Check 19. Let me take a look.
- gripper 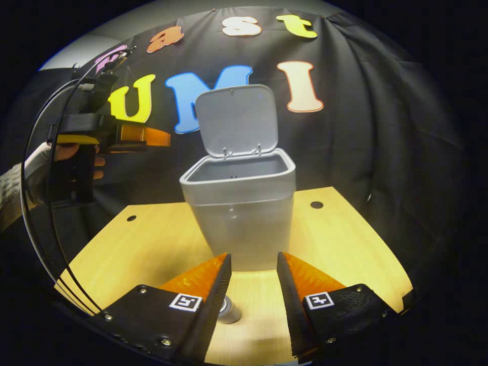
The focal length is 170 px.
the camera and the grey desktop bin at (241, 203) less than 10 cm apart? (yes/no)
no

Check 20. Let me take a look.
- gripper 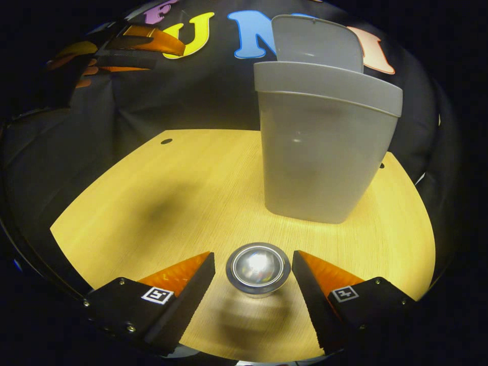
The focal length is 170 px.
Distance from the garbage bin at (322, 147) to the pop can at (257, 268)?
About 16.1 cm, straight-line.

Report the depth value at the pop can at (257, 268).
That's 12.8 cm.

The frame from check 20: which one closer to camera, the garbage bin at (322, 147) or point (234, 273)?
Should be point (234, 273).

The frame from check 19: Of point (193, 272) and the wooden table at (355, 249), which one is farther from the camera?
Probably the wooden table at (355, 249).

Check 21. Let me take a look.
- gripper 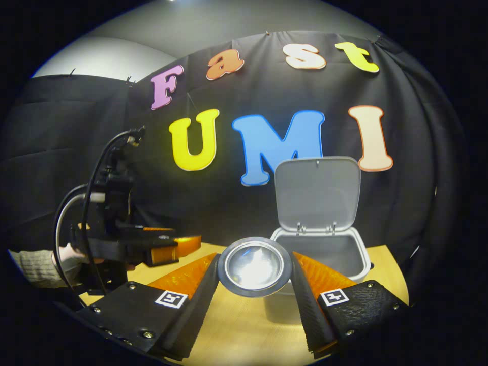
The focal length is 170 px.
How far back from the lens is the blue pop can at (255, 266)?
It's 11.1 cm away.

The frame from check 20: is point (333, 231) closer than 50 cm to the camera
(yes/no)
yes

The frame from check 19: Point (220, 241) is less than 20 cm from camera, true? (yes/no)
no

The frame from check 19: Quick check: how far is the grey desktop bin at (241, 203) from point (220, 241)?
approx 11.2 cm

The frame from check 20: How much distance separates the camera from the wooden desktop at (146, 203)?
The depth is 33.9 cm.

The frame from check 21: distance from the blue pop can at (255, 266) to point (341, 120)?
About 60.3 cm, straight-line.

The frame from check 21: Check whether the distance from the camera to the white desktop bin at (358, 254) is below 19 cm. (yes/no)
no

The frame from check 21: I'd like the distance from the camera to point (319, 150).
Its depth is about 52.1 cm.

